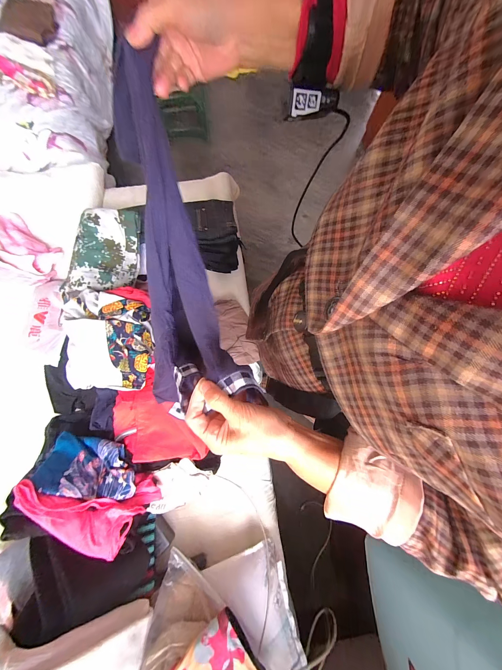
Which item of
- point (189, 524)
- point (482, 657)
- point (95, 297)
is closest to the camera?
point (482, 657)

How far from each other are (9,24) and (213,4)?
1.44m

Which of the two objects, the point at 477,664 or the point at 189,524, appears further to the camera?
the point at 189,524

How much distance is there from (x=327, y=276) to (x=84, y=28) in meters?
1.96

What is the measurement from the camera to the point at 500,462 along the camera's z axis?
12.7 centimetres

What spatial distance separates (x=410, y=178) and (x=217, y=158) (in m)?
1.73

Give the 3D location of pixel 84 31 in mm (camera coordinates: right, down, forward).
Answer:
(-814, -1483, 1186)

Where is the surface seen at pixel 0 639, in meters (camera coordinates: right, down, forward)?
(-0.440, 0.534, 0.426)

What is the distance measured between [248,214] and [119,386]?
123.7 centimetres

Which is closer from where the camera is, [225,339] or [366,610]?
[225,339]

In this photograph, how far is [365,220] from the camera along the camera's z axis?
0.620ft

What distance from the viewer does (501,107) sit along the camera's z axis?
0.12 metres

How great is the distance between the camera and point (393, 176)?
176 mm

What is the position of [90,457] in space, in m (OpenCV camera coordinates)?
(-0.407, 0.309, 0.613)

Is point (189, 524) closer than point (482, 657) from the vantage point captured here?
No

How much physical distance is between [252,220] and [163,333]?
1.27 m

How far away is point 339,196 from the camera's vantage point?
8.28 inches

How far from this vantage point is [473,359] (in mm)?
132

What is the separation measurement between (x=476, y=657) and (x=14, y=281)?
134.3cm

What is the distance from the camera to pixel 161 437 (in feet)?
1.93

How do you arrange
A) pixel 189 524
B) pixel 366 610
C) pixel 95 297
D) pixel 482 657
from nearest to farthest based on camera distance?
1. pixel 482 657
2. pixel 95 297
3. pixel 189 524
4. pixel 366 610

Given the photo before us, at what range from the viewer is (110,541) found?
52.4 cm

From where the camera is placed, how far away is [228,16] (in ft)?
0.79
